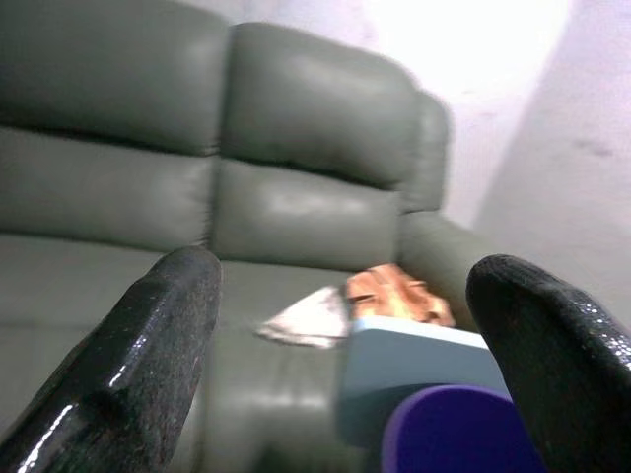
Give an estimate of the distance between pixel (21, 134) and pixel (219, 149). (Unit: centimetres)
41.5
depth of pixel (127, 230)
(Unit: centimetres)
88.6
What's nearer the camera in this picture, pixel (219, 149) or pixel (341, 386)?
pixel (341, 386)
Do you think pixel (507, 293) or pixel (21, 134) is closer to the camera?
pixel (507, 293)
Find the depth of pixel (205, 183). (Unit: centimetres)
96.7
Measure the straight-line distance from pixel (341, 386) to pixel (507, 293). (Unit: centimetres)
48.0
